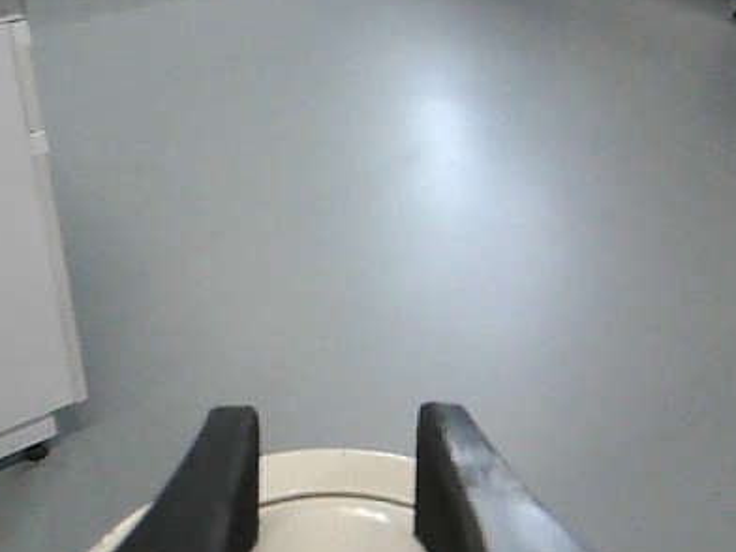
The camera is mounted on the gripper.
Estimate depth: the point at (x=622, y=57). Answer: Roughly 3.04 m.
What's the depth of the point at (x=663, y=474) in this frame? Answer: Roughly 1.49 m.
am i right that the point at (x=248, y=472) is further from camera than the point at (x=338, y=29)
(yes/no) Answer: No.
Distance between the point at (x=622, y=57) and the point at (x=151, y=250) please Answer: Roughly 1.78 m.
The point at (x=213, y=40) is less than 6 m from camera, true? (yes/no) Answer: Yes.
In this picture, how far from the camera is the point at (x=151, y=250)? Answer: Roughly 2.03 m.
